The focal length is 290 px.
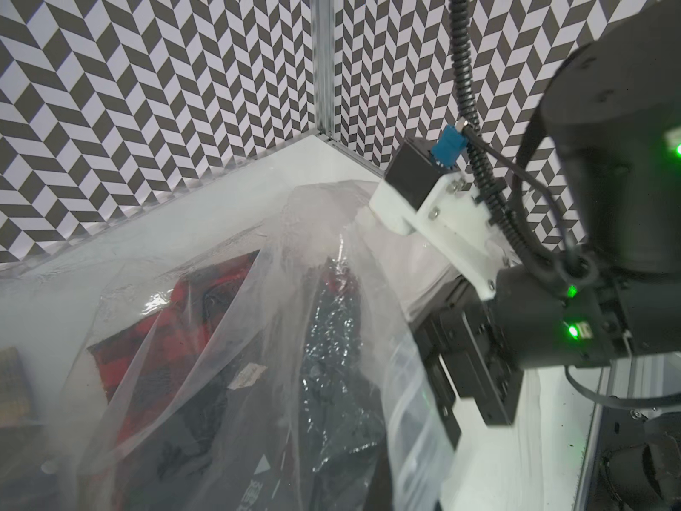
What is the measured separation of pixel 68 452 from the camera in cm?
30.3

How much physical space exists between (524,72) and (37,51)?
59.9 cm

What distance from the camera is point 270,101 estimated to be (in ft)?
1.940

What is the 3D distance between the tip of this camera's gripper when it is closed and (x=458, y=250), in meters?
0.093

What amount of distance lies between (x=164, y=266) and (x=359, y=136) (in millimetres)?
473

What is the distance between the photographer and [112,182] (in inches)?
18.26

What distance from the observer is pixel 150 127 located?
464mm

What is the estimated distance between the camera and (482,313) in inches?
5.35

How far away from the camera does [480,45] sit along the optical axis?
42.3 cm

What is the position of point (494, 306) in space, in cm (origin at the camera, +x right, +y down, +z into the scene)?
(7.9, 2.4, 13.6)

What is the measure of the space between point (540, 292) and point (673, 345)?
0.172 ft

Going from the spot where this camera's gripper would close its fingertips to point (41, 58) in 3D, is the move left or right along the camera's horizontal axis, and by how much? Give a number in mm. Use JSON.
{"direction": "left", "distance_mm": 330}

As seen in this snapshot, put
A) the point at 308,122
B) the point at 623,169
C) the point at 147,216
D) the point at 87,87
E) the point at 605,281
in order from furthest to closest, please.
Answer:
the point at 308,122 > the point at 147,216 > the point at 87,87 > the point at 605,281 > the point at 623,169

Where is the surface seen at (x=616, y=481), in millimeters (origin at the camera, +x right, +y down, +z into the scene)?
(316, 243, 283)

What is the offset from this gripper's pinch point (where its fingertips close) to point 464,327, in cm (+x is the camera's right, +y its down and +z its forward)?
(4.7, -2.1, 3.5)

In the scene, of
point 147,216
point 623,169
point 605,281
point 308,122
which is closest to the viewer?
point 623,169

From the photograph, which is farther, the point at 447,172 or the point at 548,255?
the point at 447,172

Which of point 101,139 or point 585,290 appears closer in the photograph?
point 585,290

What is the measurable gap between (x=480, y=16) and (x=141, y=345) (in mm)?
596

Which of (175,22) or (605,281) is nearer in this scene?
(605,281)

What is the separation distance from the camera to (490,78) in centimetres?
44.3

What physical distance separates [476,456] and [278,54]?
67.3 centimetres

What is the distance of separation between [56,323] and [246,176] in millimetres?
332

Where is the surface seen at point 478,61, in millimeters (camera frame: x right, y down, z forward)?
(223, -290, 442)

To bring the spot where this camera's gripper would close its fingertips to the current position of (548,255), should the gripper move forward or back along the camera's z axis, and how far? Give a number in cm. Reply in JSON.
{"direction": "forward", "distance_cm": 2.7}

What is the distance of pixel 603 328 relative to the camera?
0.361 ft

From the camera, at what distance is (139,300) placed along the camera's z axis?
406 mm
